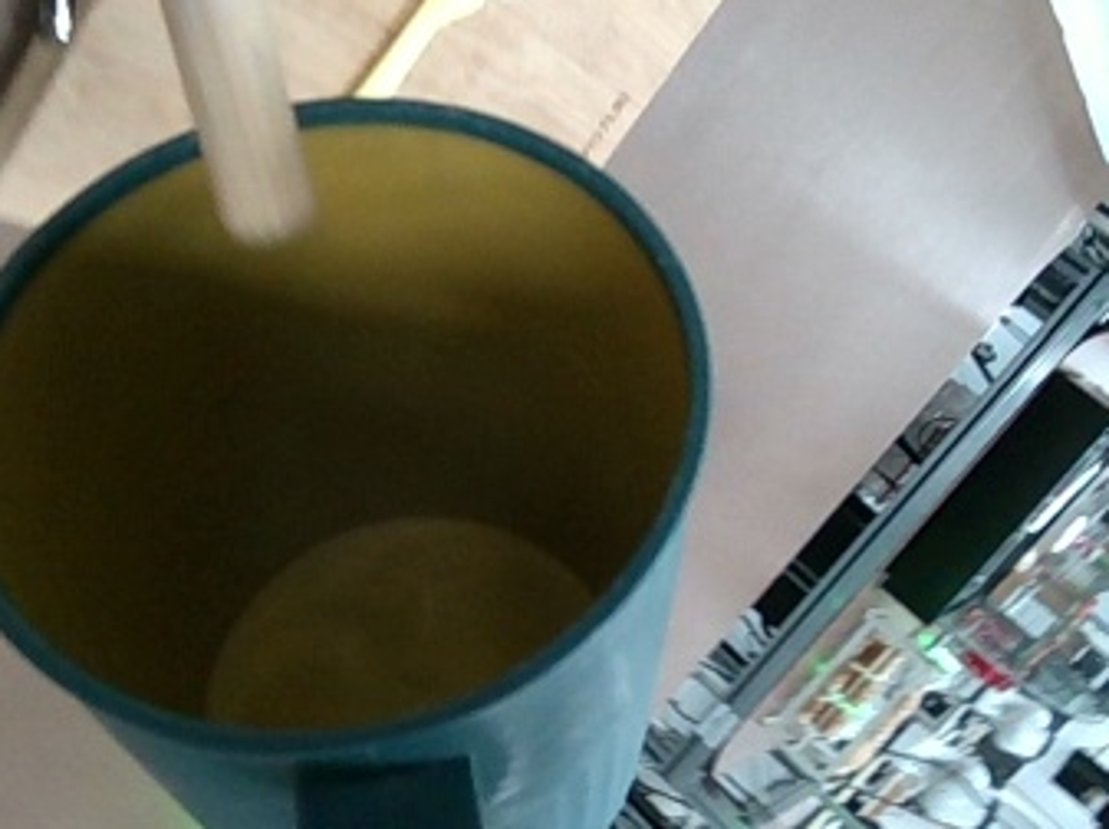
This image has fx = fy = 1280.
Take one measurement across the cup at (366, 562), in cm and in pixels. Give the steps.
Physical size ~ 7.4 cm
Edge pixels: (129, 750), (692, 305)
Size in the image = sqrt((692 - 129)**2 + (750 - 305)**2) = 718 px
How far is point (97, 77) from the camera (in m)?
0.422
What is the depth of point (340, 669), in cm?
21.1
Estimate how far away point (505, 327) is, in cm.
17.8
